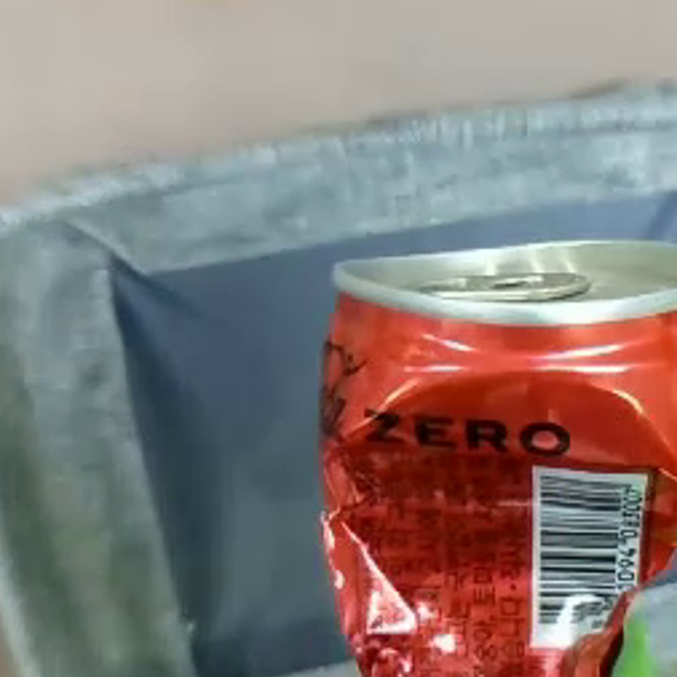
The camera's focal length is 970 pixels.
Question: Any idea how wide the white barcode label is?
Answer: 0.5 inches

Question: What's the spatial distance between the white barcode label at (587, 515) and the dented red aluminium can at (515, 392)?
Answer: 0.7 inches

